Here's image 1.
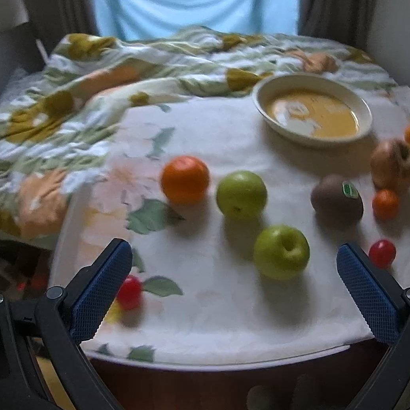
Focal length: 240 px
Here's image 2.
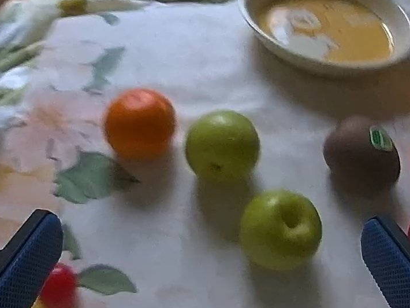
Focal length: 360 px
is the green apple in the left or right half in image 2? Right.
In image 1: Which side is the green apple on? Right.
